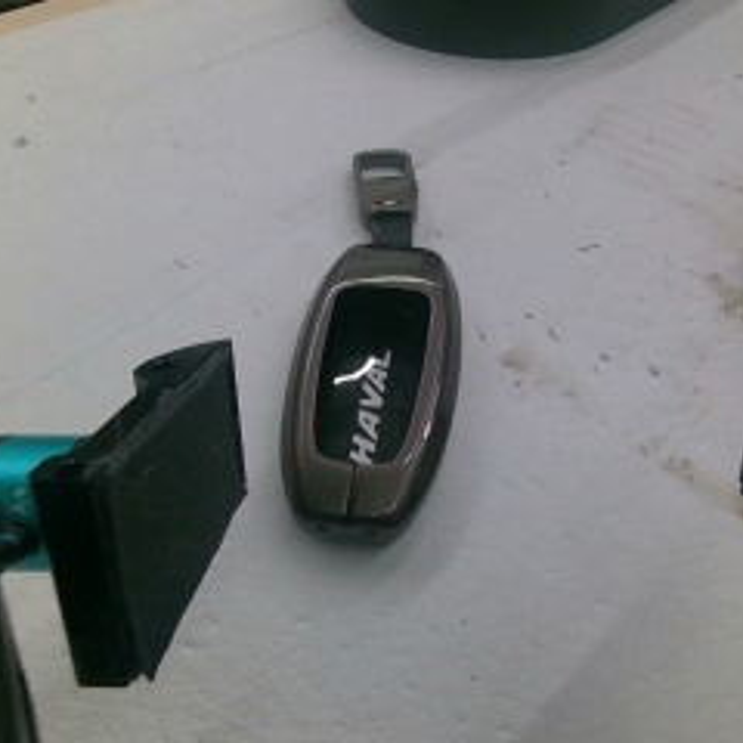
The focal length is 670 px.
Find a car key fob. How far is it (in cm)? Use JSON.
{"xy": [376, 363], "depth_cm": 16.2}
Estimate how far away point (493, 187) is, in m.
0.243
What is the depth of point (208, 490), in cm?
9.1
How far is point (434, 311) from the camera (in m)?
0.172
